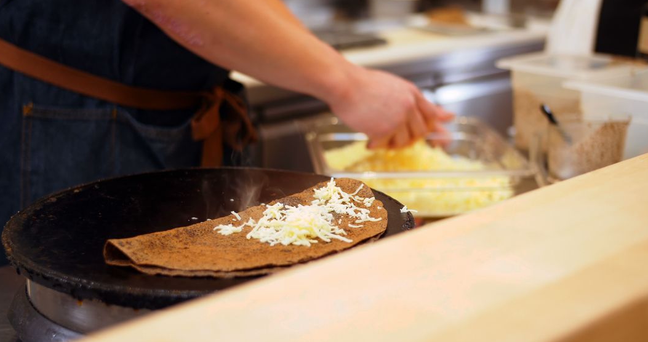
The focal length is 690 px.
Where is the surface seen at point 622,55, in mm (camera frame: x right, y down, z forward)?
(712, -277, 1651)

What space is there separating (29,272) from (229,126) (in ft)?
2.85

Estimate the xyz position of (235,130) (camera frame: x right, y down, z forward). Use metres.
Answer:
(-0.19, -0.09, 1.52)

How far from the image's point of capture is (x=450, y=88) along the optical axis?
272 cm

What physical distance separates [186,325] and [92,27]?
1.10 m

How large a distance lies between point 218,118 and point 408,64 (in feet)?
4.10

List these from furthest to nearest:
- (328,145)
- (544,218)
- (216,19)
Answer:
(328,145), (216,19), (544,218)

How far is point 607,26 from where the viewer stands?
1795 millimetres

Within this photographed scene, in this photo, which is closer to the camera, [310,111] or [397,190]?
[397,190]

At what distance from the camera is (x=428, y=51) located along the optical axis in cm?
263

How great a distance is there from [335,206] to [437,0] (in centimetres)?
332

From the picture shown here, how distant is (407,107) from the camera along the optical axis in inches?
59.3

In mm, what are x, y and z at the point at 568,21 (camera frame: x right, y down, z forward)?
(716, -437, 2026)

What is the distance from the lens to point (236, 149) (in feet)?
4.94

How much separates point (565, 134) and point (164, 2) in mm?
733

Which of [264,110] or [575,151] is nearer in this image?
[575,151]

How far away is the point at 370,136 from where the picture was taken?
153cm

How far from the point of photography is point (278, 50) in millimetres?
1236

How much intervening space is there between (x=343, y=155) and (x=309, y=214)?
0.88 meters

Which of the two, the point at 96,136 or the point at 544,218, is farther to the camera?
the point at 96,136

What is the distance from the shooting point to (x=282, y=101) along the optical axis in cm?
235

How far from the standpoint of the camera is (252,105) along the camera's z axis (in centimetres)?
226

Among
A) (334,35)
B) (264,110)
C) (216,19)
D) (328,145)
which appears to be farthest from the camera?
(334,35)
